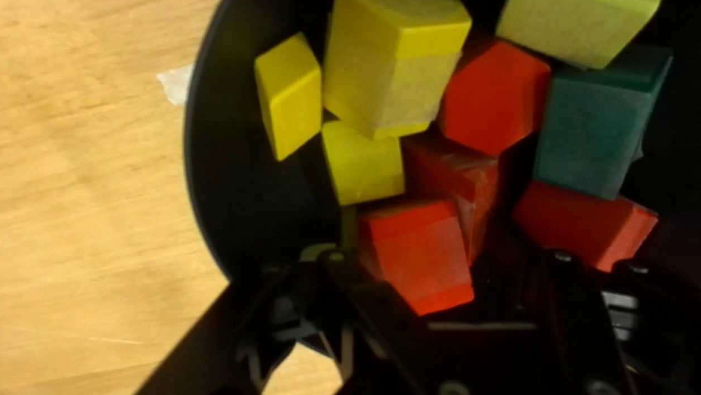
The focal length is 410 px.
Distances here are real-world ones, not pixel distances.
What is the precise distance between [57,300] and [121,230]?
7.0 cm

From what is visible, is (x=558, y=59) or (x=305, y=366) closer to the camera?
(x=558, y=59)

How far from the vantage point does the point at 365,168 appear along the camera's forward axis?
151 millimetres

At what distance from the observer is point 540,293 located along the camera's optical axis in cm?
10.9

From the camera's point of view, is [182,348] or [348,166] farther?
[348,166]

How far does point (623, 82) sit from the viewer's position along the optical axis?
0.116m

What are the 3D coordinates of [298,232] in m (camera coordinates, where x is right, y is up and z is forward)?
(-0.021, -0.014, 0.167)

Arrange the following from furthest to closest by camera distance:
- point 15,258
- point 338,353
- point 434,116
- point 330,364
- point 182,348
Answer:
point 330,364 > point 15,258 > point 434,116 > point 338,353 > point 182,348

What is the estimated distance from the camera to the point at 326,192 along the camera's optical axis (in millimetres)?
176

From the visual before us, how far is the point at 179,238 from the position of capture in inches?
8.14

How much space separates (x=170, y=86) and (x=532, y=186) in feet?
0.477

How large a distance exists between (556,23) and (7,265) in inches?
10.63

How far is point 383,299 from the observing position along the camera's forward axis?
0.313 ft

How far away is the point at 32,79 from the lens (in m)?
0.164

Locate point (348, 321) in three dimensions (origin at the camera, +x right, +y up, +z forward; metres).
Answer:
(-0.001, -0.030, 0.101)

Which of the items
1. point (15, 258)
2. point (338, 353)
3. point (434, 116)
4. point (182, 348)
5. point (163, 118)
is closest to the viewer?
point (182, 348)

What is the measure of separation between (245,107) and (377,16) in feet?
0.157

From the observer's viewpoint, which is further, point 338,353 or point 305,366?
point 305,366

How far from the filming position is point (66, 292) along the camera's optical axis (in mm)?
227

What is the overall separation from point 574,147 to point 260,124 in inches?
4.05

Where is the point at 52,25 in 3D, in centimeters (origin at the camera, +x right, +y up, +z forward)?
(-11.0, 6.3, 15.3)

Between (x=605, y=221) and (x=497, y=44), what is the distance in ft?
0.224

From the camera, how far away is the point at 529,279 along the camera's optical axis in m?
0.130
